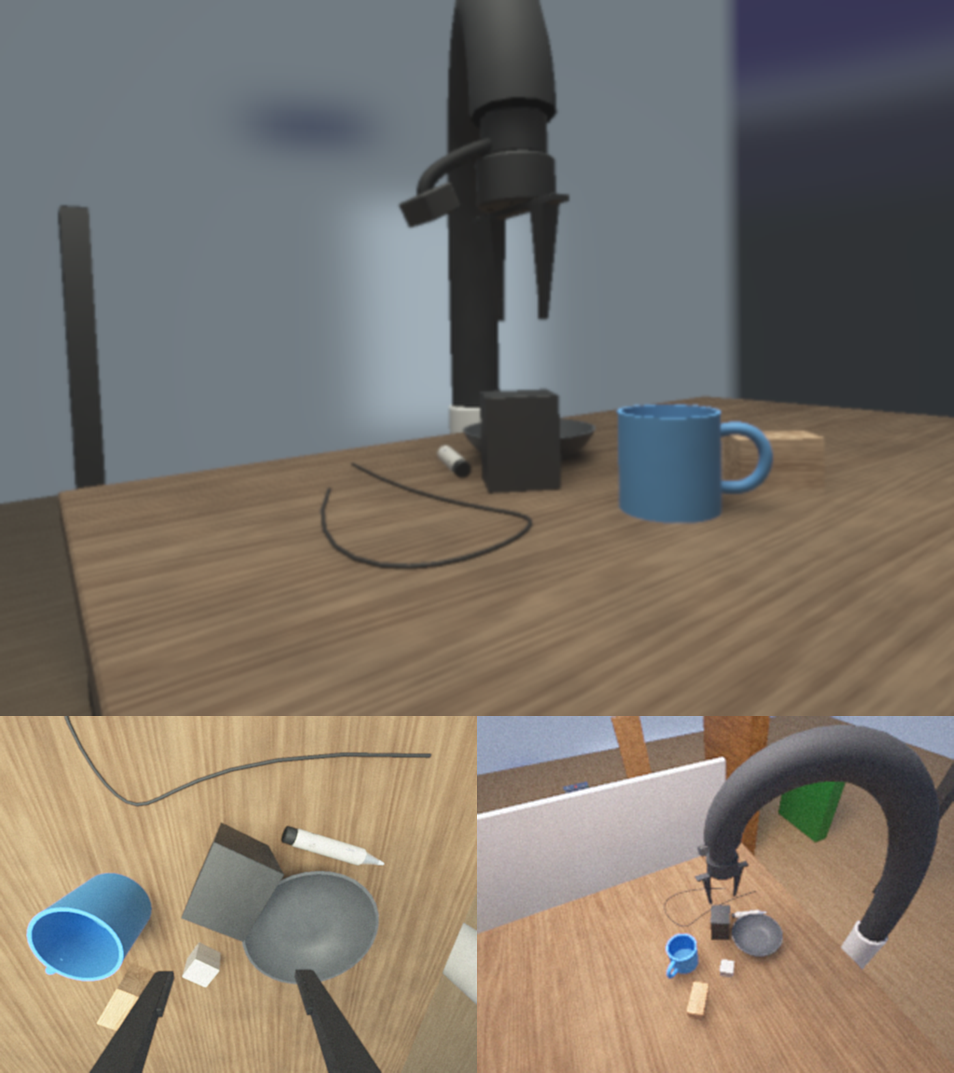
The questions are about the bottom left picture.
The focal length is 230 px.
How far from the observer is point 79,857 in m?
0.246

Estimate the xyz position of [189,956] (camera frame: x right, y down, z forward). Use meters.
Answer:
(-0.064, 0.081, 0.302)

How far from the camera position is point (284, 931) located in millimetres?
286

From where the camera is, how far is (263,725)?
0.648 feet

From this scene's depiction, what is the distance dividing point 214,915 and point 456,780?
0.258 meters

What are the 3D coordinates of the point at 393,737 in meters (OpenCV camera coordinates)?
(0.135, -0.137, 0.203)

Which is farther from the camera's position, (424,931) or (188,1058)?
(188,1058)

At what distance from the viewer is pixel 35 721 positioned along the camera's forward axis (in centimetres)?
19.5

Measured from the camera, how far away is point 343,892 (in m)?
0.251

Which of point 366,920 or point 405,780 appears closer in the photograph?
point 405,780

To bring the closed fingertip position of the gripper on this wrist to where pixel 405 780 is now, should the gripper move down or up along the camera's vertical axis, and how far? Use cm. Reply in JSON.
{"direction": "up", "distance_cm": 14.6}

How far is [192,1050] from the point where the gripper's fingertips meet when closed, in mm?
368

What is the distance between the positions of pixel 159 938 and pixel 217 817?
0.547 ft

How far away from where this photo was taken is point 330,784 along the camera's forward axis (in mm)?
218

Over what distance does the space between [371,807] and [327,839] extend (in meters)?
0.054

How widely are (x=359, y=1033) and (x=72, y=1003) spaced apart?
1.476ft

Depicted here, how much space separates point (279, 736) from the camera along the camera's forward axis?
0.202 m

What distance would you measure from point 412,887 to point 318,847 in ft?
0.437

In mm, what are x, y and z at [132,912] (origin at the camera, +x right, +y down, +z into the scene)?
(-104, 18, 228)

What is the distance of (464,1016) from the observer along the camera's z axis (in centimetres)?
171.3

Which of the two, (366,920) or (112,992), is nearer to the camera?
(366,920)

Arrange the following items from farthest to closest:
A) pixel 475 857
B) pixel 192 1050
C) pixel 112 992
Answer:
pixel 192 1050 > pixel 112 992 > pixel 475 857

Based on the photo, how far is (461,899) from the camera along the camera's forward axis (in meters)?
0.274

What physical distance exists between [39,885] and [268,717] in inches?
11.46

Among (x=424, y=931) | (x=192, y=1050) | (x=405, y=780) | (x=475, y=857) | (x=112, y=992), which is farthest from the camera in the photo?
(x=192, y=1050)

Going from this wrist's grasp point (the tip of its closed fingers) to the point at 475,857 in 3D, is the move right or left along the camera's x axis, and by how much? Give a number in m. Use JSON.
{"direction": "right", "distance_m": 0.258}

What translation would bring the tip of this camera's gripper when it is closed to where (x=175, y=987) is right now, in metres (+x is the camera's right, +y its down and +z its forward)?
(-0.088, 0.094, 0.215)
